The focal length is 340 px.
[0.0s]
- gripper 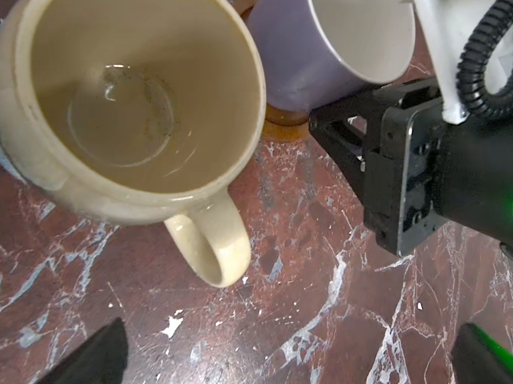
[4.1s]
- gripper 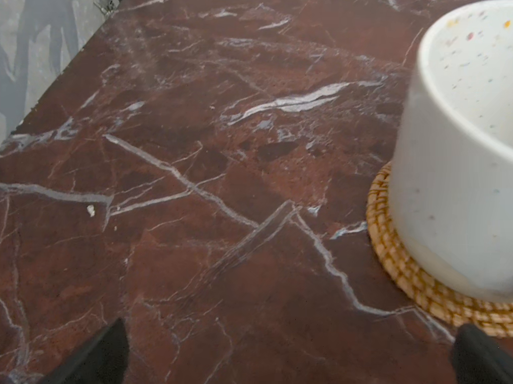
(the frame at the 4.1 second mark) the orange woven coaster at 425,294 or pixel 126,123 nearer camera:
The orange woven coaster at 425,294.
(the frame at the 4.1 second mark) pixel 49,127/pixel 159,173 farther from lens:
Pixel 49,127.
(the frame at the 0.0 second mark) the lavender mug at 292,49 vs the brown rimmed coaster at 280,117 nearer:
The lavender mug.
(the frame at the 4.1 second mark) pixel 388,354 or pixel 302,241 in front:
Pixel 388,354.
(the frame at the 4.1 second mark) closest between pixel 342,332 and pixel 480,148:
Pixel 480,148.
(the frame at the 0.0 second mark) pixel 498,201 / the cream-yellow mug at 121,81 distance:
197 millimetres.
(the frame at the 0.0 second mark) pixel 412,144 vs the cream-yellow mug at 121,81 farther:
The cream-yellow mug at 121,81.
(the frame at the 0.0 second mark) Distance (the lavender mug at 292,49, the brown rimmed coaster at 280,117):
71 millimetres.
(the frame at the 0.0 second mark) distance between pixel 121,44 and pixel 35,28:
71 millimetres.
